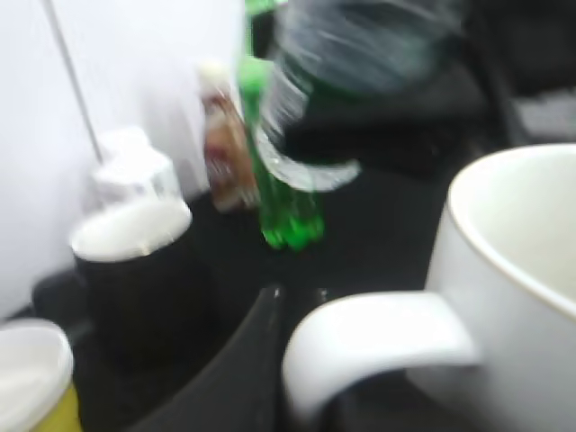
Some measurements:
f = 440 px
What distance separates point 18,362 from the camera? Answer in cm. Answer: 23.0 centimeters
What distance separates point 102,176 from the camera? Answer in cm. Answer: 39.5 centimeters
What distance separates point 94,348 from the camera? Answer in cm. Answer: 32.7 centimeters
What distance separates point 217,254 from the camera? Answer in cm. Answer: 43.0 centimeters
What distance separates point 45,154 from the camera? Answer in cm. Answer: 40.0 centimeters
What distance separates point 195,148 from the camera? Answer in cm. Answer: 56.9 centimeters
